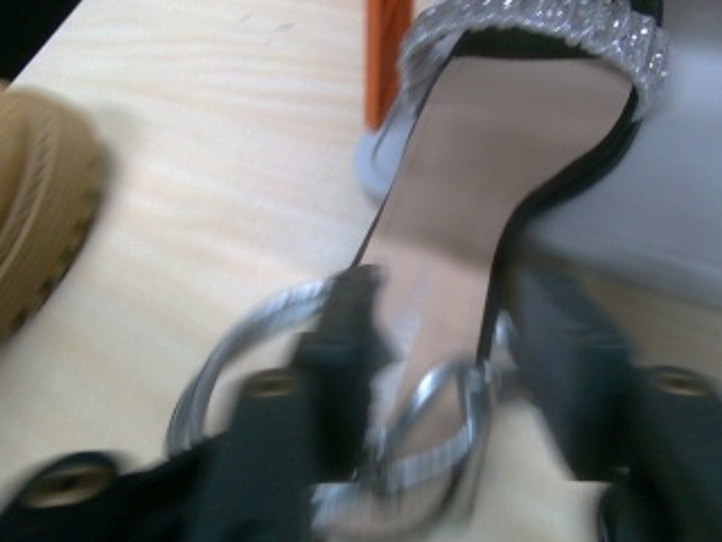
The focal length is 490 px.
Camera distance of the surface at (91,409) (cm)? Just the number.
22.6
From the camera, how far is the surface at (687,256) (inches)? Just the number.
6.3
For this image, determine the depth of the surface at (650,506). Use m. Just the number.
0.059
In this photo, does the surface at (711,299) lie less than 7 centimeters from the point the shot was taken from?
nope
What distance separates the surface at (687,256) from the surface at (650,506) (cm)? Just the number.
13.0
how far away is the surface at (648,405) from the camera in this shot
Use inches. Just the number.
2.5
